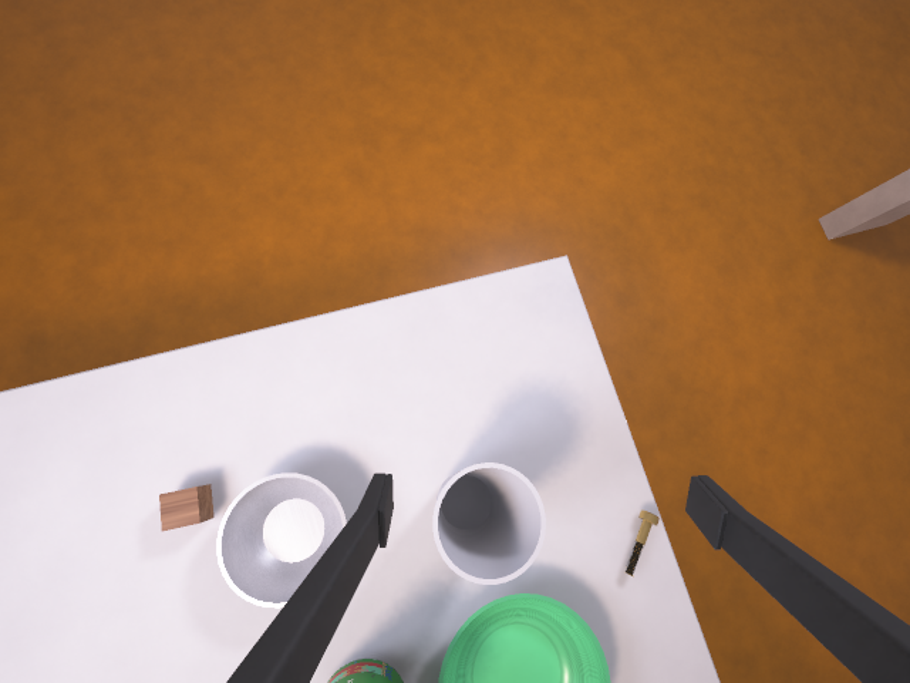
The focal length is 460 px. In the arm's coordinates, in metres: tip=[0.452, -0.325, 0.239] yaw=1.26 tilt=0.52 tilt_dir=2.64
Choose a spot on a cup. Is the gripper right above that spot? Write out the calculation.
Cup: at (488, 522)
Going straight down, the gripper lands at: (473, 470)
Gap right in the picture ≈ 0.022 m
Gap up in the picture ≈ -0.043 m
Picture right, in the arm's axes = (cos(yaw), sin(yaw)) = (cos(1.26), sin(1.26)) = (0.306, 0.952)
Picture up, in the arm's axes = (-sin(yaw), cos(yaw)) = (-0.952, 0.306)
Move = gap right × picture right + gap up × picture up = 0.022 × (0.306, 0.952) + (-0.043) × (-0.952, 0.306) = (0.048, 0.008) m
Goal = tip + move = (0.452, -0.325) + (0.048, 0.008) = (0.500, -0.317) m
Length of the move = √(0.048² + 0.008²) = 0.049 m
Lined up (within 0.02 m)? 0.049 ≥ 0.02, so no
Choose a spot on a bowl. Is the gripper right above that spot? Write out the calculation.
Bowl: at (525, 645)
Going straight down, the gripper lands at: (473, 470)
Gap right in the picture ≈ 0.053 m
Gap up in the picture ≈ -0.134 m
Picture right, in the arm's axes = (cos(yaw), sin(yaw)) = (cos(1.26), sin(1.26)) = (0.306, 0.952)
Picture up, in the arm's axes = (-sin(yaw), cos(yaw)) = (-0.952, 0.306)
Move = gap right × picture right + gap up × picture up = 0.053 × (0.306, 0.952) + (-0.134) × (-0.952, 0.306) = (0.144, 0.009) m
Goal = tip + move = (0.452, -0.325) + (0.144, 0.009) = (0.596, -0.316) m
Length of the move = √(0.144² + 0.009²) = 0.144 m
Lined up (within 0.02 m)? 0.144 ≥ 0.02, so no
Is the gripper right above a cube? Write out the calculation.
Cube: at (186, 507)
Going straight down, the gripper lands at: (473, 470)
Gap right in the picture ≈ -0.201 m
Gap up in the picture ≈ -0.028 m
Picture right, in the arm's axes = (cos(yaw), sin(yaw)) = (cos(1.26), sin(1.26)) = (0.306, 0.952)
Picture up, in the arm's axes = (-sin(yaw), cos(yaw)) = (-0.952, 0.306)
Move = gap right × picture right + gap up × picture up = -0.201 × (0.306, 0.952) + (-0.028) × (-0.952, 0.306) = (-0.035, -0.200) m
Goal = tip + move = (0.452, -0.325) + (-0.035, -0.200) = (0.417, -0.525) m
Length of the move = √((-0.035)² + (-0.200)²) = 0.203 m
Lined up (within 0.02 m)? 0.203 ≥ 0.02, so no
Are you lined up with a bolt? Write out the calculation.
Bolt: at (641, 538)
Going straight down, the gripper lands at: (473, 470)
Gap right in the picture ≈ 0.151 m
Gap up in the picture ≈ -0.058 m
Picture right, in the arm's axes = (cos(yaw), sin(yaw)) = (cos(1.26), sin(1.26)) = (0.306, 0.952)
Picture up, in the arm's axes = (-sin(yaw), cos(yaw)) = (-0.952, 0.306)
Move = gap right × picture right + gap up × picture up = 0.151 × (0.306, 0.952) + (-0.058) × (-0.952, 0.306) = (0.101, 0.126) m
Goal = tip + move = (0.452, -0.325) + (0.101, 0.126) = (0.553, -0.199) m
Length of the move = √(0.101² + 0.126²) = 0.161 m
Lined up (within 0.02 m)? 0.161 ≥ 0.02, so no
